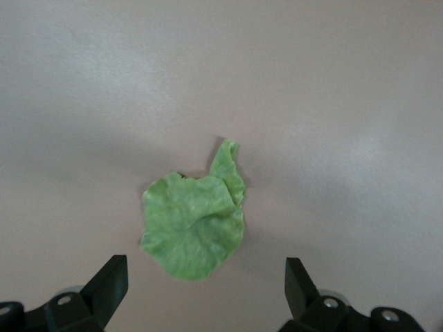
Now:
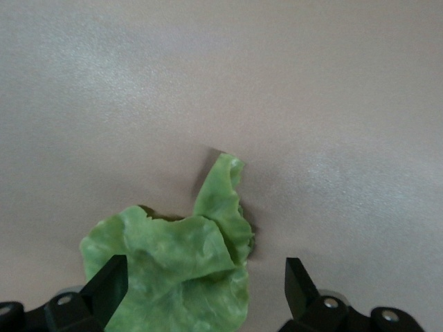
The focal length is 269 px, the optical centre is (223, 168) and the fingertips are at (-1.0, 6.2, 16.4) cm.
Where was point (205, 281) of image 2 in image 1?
[217, 217]
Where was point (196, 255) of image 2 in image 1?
[211, 199]
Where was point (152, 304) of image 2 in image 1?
[185, 231]
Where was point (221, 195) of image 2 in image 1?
[225, 163]
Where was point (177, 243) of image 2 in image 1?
[200, 193]
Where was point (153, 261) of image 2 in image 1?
[185, 204]
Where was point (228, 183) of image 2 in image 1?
[229, 156]
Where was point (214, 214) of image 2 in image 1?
[221, 175]
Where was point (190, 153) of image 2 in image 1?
[205, 139]
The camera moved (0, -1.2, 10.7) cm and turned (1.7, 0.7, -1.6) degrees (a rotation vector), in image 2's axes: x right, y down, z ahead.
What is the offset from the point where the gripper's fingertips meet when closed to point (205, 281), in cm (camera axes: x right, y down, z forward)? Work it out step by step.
Match in image 1: (217, 217)
Lens distortion: small
Without the rotation = (217, 217) rotated by (-1.7, -0.7, 1.6) degrees = (212, 225)
Disparity in y = 225 - 281 = -56 px
Pixels from centre = 225 - 168 = 57 px
Depth = (focal length * move down - pixels from centre * move ahead) / disparity = (269 * (-1.2) - 57 * 10.7) / (-56) = (-322.8 - 609.9) / (-56) = -932.7 / (-56) = 16.7 cm
Right of the camera = (x - centre x) * depth / focal length = (205 - 223) * 16.7 / 269 = -1.1 cm
Down from the camera = (y - centre y) * depth / focal length = (281 - 168) * 16.7 / 269 = 7.0 cm
From the fingertips = (right, down, depth) - fingertips = (-1.1, 7.0, 16.7) - (-1.0, 6.2, 16.4) = (-0.1, 0.8, 0.3) cm
Between the fingers? yes
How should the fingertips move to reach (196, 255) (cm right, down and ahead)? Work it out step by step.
Match in image 1: (211, 199)
Lens distortion: small
Without the rotation = (211, 199) rotated by (-1.7, -0.7, 1.6) degrees = (207, 207)
Disparity in y = 207 - 255 = -48 px
Pixels from centre = 207 - 168 = 39 px
Depth = (focal length * move down - pixels from centre * move ahead) / disparity = (269 * (-1.2) - 39 * 10.7) / (-48) = (-322.8 - 417.3) / (-48) = -740.1 / (-48) = 15.4 cm
Right of the camera = (x - centre x) * depth / focal length = (196 - 223) * 15.4 / 269 = -1.5 cm
Down from the camera = (y - centre y) * depth / focal length = (255 - 168) * 15.4 / 269 = 5.0 cm
From the fingertips = (right, down, depth) - fingertips = (-1.5, 5.0, 15.4) - (-1.0, 6.2, 16.4) = (-0.5, -1.2, -1.0) cm
Between the fingers? maybe
